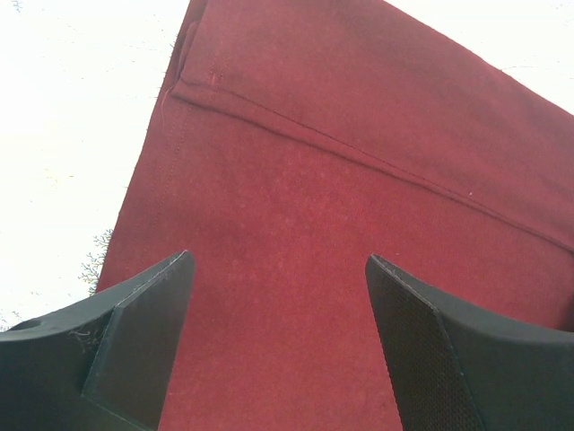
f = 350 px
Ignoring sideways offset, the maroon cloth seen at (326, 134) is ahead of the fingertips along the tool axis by eleven centimetres.
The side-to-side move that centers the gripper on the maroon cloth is three centimetres right.
